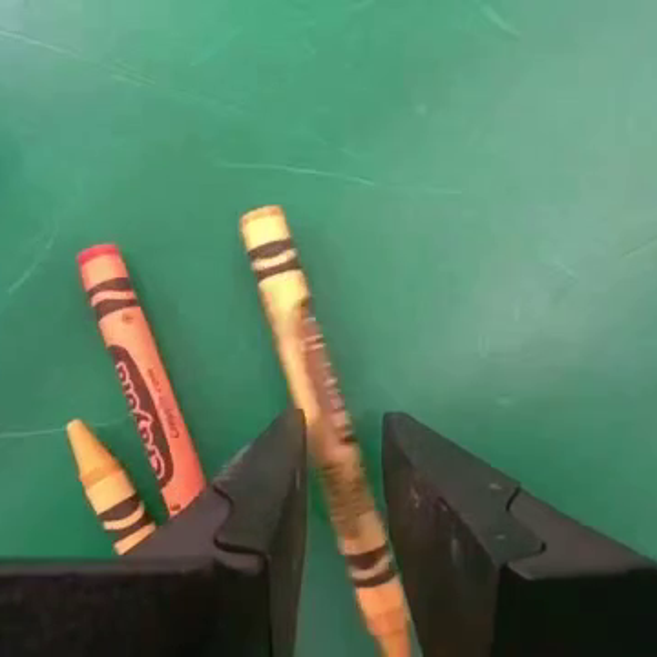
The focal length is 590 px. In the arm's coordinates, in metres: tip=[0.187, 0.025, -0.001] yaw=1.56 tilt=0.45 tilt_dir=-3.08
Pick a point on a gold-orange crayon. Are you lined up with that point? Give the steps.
Gold-orange crayon: at (314, 395)
Where the gripper would land: (345, 435)
Error right in the image ≈ -0.006 m
Error up in the image ≈ 0.007 m
Image right, in the arm's axes = (cos(yaw), sin(yaw)) = (cos(1.56), sin(1.56)) = (0.011, 1.000)
Image up, in the arm's axes = (-sin(yaw), cos(yaw)) = (-1.000, 0.011)
Move = error right × image right + error up × image up = -0.006 × (0.011, 1.000) + 0.007 × (-1.000, 0.011) = (-0.007, -0.006) m
Goal = tip + move = (0.187, 0.025) + (-0.007, -0.006) = (0.180, 0.019) m
Length of the move = √((-0.007)² + (-0.006)²) = 0.009 m
Lined up (within 0.02 m)? 0.009 < 0.02, so yes
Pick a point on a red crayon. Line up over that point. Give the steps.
Red crayon: at (135, 373)
Where the gripper would land: (345, 435)
Error right in the image ≈ -0.041 m
Error up in the image ≈ 0.012 m
Image right, in the arm's axes = (cos(yaw), sin(yaw)) = (cos(1.56), sin(1.56)) = (0.011, 1.000)
Image up, in the arm's axes = (-sin(yaw), cos(yaw)) = (-1.000, 0.011)
Move = error right × image right + error up × image up = -0.041 × (0.011, 1.000) + 0.012 × (-1.000, 0.011) = (-0.012, -0.041) m
Goal = tip + move = (0.187, 0.025) + (-0.012, -0.041) = (0.175, -0.016) m
Length of the move = √((-0.012)² + (-0.041)²) = 0.043 m
Lined up before moving (within 0.02 m)? 0.043 ≥ 0.02, so no
